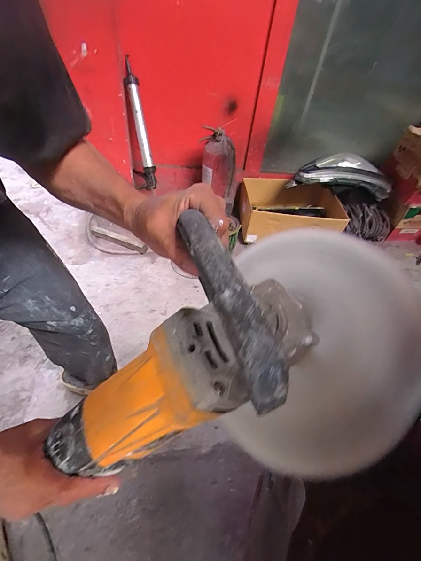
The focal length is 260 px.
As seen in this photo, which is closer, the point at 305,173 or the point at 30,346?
the point at 30,346

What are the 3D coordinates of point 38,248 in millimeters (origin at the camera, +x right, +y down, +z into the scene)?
(-331, -61, 508)

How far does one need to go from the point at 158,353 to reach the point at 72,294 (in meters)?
0.426

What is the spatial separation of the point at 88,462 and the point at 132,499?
68.3 centimetres

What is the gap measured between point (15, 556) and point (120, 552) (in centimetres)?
24.6

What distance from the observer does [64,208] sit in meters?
1.620

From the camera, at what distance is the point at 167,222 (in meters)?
0.223

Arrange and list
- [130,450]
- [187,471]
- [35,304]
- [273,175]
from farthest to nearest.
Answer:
[273,175]
[187,471]
[35,304]
[130,450]

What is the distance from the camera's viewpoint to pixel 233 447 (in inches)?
33.64

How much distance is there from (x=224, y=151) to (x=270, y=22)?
0.479 m

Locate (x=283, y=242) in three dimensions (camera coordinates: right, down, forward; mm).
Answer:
(87, -45, 316)

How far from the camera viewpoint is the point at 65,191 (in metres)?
0.328

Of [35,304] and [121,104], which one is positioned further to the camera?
[121,104]

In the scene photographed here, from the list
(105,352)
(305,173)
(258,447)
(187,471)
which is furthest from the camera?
(305,173)

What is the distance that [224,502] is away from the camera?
29.90 inches

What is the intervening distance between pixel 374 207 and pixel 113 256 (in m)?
1.442

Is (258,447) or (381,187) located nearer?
(258,447)

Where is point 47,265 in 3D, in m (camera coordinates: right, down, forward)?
(-0.312, -0.029, 0.507)

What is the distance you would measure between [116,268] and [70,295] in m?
0.771

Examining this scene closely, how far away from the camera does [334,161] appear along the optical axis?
1.340m

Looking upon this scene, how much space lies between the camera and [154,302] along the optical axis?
1.195 metres

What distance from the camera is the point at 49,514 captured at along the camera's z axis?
71.5 cm

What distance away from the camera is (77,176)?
1.040 ft
